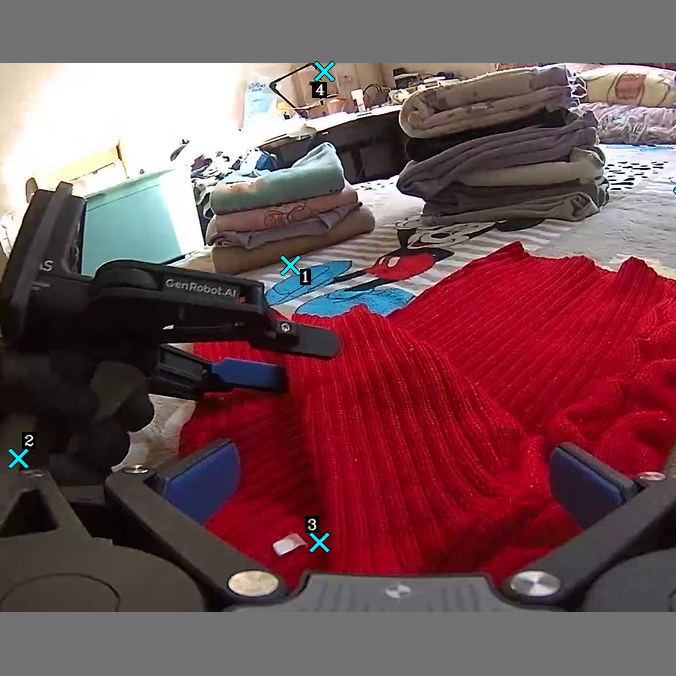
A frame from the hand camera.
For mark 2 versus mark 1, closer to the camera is mark 2.
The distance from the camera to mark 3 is 18.0 centimeters.
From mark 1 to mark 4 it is 181.0 centimeters.
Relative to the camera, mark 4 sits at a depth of 201.0 centimeters.
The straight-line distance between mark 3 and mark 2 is 13.0 centimeters.
